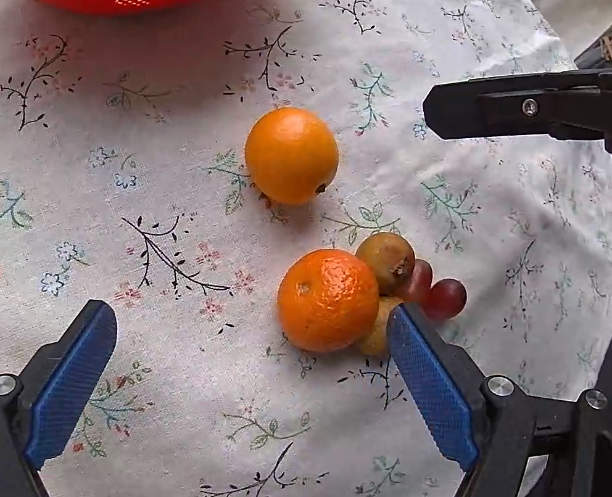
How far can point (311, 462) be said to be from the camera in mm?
150

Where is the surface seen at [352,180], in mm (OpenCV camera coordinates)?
(23, -33, 185)

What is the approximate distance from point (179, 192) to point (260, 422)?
0.102 metres

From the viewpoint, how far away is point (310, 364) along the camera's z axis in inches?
6.29

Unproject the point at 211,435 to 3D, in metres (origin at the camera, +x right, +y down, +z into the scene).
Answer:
(-0.035, 0.075, 0.135)

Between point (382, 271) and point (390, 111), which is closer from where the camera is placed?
point (382, 271)

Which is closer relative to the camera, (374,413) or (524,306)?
(374,413)

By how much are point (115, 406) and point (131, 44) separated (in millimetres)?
165

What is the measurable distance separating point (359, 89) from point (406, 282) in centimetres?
10.8

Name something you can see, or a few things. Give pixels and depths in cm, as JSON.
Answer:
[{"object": "mandarin", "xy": [327, 299], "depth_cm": 13.2}]

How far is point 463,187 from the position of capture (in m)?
0.211

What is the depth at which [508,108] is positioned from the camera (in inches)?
4.05

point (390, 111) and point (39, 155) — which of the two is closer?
point (39, 155)

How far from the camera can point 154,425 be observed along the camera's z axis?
5.01 inches

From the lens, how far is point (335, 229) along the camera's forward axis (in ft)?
0.581

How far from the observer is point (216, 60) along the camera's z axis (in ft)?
0.555

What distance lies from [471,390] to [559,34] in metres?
0.973

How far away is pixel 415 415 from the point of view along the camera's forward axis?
0.178 meters
